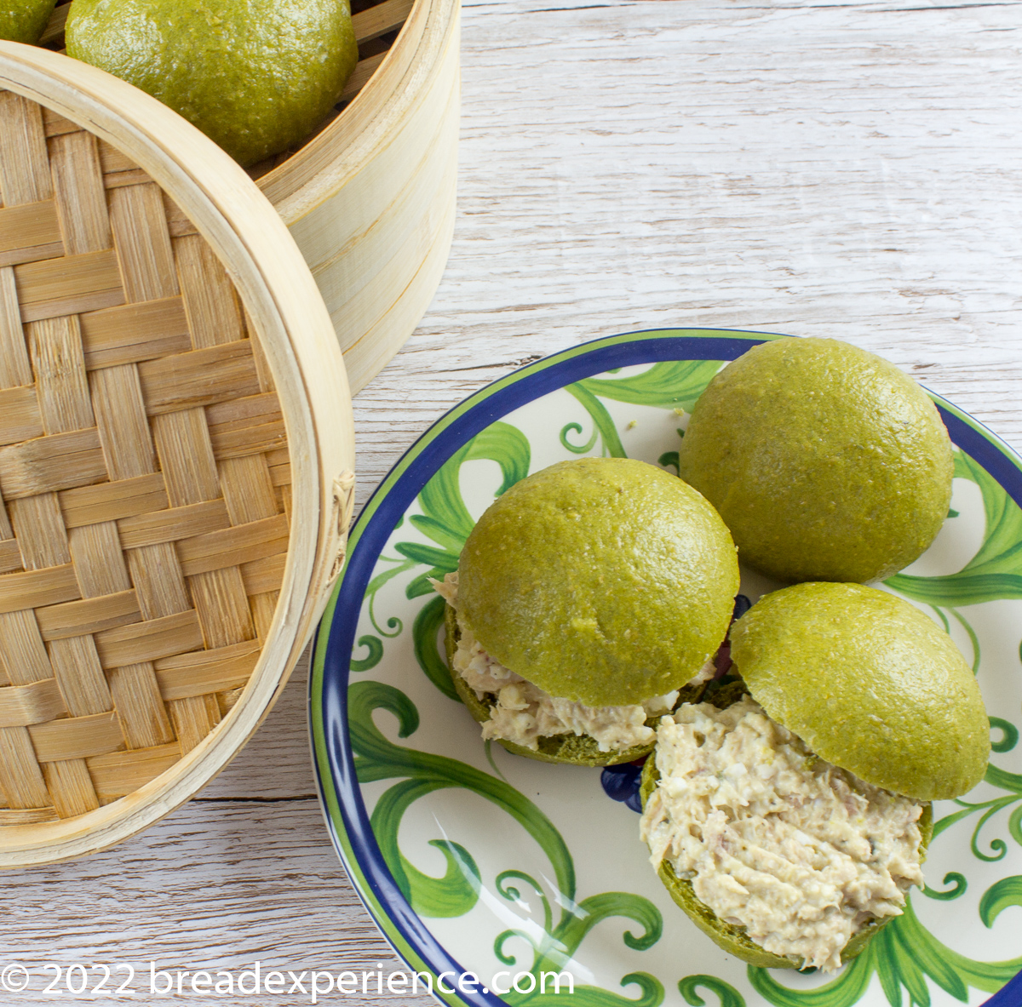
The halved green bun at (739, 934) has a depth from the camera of 37.5 centimetres.
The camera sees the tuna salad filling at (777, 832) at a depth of 37.0 centimetres.
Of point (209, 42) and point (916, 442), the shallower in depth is point (209, 42).
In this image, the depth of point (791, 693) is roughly 36.8 centimetres.
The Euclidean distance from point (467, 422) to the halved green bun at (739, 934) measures 17.9 centimetres.
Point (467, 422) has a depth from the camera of 43.7 centimetres.
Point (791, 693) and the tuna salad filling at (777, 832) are 3.9 centimetres apart.
